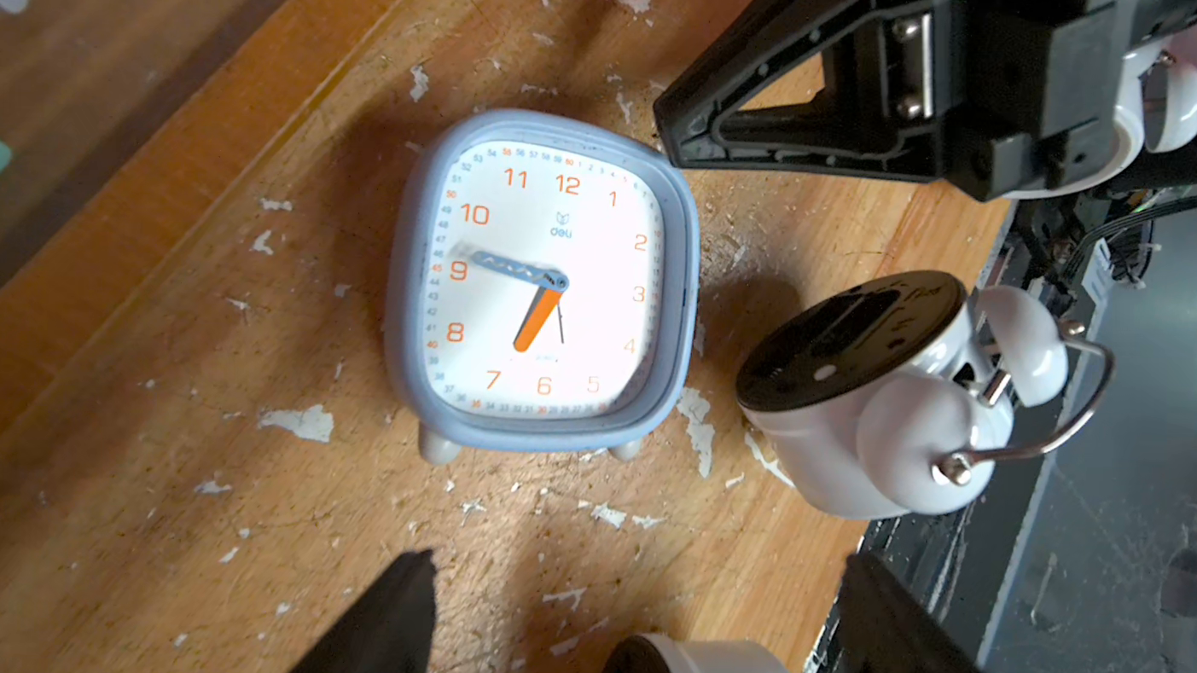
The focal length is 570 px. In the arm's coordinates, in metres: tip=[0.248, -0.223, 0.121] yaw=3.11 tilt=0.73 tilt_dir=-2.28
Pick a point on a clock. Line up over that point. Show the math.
Clock: pixel (544, 271)
Where the gripper would land: (474, 442)
Offset right in the image ≈ 0.010 m
Offset up in the image ≈ 0.050 m
Image right, in the arm's axes = (cos(yaw), sin(yaw)) = (cos(3.11), sin(3.11)) = (-1.000, 0.032)
Image up, in the arm's axes = (-sin(yaw), cos(yaw)) = (-0.032, -1.000)
Move = offset right * image right + offset up * image up = 0.010 * (-1.000, 0.032) + 0.050 * (-0.032, -1.000) = (-0.012, -0.050) m
Target = tip + move = (0.248, -0.223) + (-0.012, -0.050) = (0.236, -0.273) m
Length of the move = sqrt((-0.012)^2 + (-0.050)^2) = 0.051 m
Already lined up (within 0.02 m)? 0.051 >= 0.02, so no
